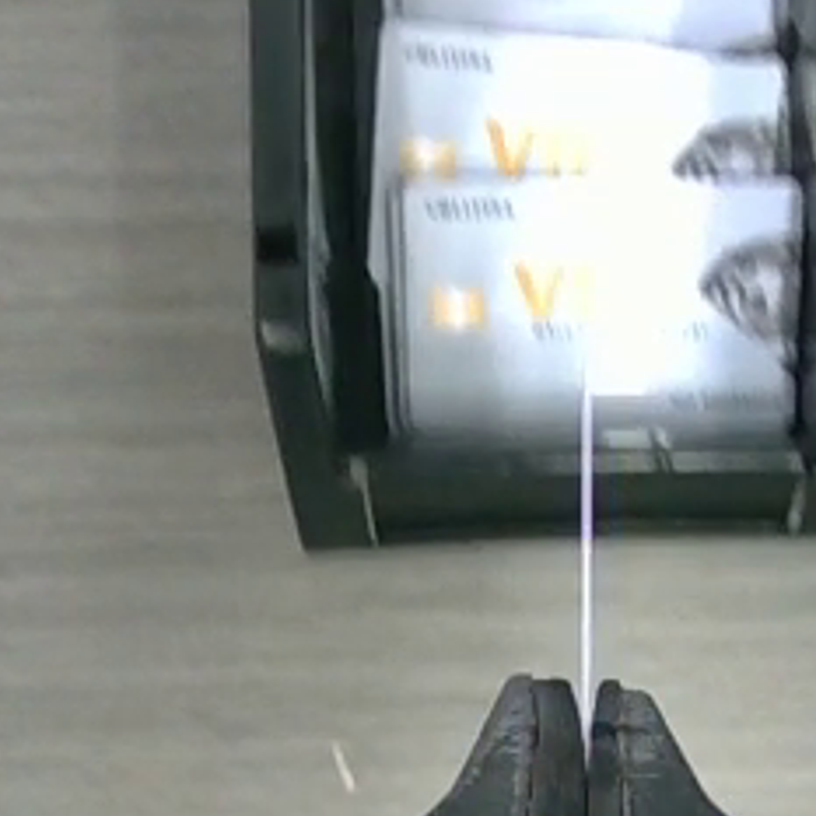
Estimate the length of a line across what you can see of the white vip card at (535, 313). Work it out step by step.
True size ≈ 8.7 cm
Endpoints: (393, 313), (796, 313)
Apparent size = 796 − 393 = 403 px
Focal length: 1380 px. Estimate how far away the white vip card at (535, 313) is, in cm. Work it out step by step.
Distance = focal length × true size / apparent size = 1380 × 8.7 / 403 = 29.8 cm
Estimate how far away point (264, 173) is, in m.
0.237
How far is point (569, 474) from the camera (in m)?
0.283
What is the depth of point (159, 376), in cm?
31.7
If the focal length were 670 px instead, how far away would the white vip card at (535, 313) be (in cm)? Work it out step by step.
Distance = focal length × true size / apparent size = 670 × 8.7 / 403 = 14.5 cm
